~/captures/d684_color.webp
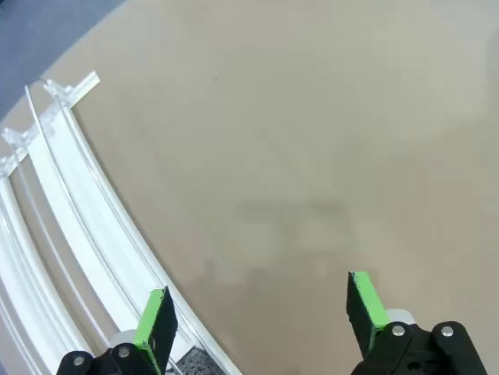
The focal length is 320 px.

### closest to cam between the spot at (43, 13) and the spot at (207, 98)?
The spot at (207, 98).

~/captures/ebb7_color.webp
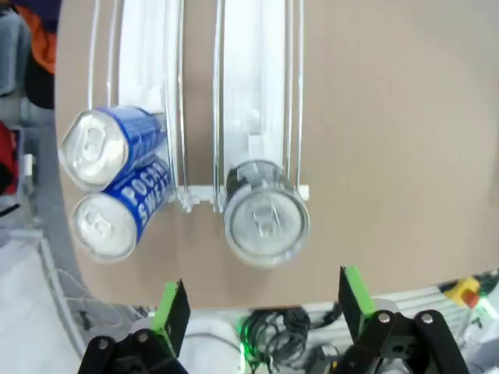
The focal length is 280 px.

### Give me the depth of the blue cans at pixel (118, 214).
174 mm.

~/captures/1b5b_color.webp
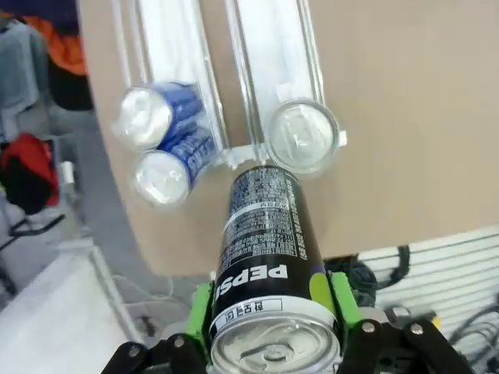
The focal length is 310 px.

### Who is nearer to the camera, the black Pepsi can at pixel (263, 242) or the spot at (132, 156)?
The black Pepsi can at pixel (263, 242).

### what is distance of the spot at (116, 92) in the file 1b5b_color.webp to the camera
370 mm.

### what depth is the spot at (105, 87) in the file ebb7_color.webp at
271 mm.

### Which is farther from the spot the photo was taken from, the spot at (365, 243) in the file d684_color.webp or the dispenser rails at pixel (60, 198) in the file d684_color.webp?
The dispenser rails at pixel (60, 198) in the file d684_color.webp.

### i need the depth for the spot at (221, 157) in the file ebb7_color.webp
305 mm.

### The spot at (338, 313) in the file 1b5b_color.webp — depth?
112 mm.

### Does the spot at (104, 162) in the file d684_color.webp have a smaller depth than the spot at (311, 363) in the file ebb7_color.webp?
Yes.

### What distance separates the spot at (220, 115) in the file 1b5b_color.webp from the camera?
366 mm.

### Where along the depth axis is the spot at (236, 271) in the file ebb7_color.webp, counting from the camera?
355 mm.

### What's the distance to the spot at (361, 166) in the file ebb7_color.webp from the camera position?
324 mm.

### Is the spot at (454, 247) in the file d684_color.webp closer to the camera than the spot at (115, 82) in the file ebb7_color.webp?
Yes.

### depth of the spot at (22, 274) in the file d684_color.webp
268 mm.

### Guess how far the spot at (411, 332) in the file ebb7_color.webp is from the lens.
89 mm.

